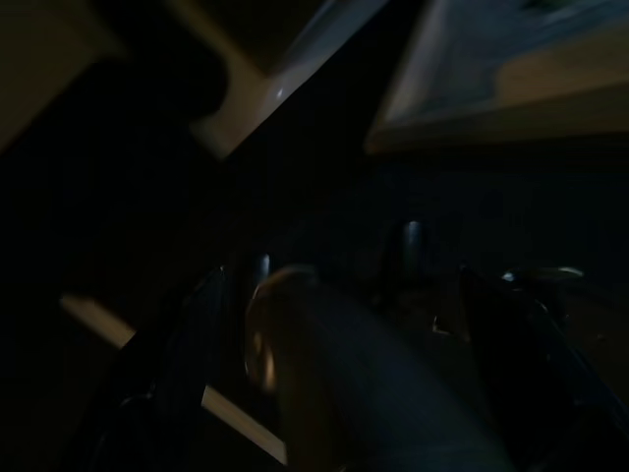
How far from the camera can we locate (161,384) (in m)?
0.070

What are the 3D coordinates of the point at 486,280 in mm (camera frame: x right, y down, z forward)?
(42, 12, 99)

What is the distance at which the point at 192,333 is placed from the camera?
0.084 m

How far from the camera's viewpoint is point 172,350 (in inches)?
2.95

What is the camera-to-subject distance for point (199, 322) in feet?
0.288

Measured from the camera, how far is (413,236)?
748mm

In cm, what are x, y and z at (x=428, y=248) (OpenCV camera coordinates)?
(21.2, 2.6, 76.7)

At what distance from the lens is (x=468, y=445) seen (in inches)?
3.14

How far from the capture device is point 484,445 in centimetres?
7.9

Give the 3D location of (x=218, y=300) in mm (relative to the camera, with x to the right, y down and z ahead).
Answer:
(-25, 17, 102)

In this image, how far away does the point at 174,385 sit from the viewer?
0.074 metres

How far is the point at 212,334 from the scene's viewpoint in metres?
0.099
